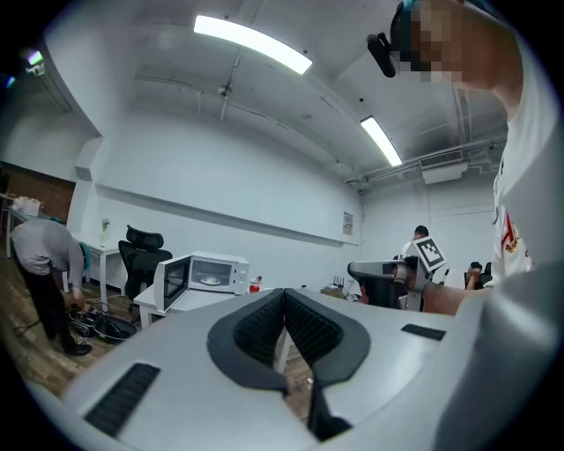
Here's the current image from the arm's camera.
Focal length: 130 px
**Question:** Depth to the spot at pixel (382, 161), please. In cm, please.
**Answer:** That's 245.8 cm.

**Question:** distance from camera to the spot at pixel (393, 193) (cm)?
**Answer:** Depth: 282.8 cm.

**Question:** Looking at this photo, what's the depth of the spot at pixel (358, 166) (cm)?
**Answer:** Roughly 282.0 cm from the viewpoint.

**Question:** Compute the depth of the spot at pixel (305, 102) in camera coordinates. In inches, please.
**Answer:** Roughly 64.3 in.

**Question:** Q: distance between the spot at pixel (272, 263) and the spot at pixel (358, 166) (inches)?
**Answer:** The distance is about 116.8 in.

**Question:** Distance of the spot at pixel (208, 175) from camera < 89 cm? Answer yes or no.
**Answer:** No.

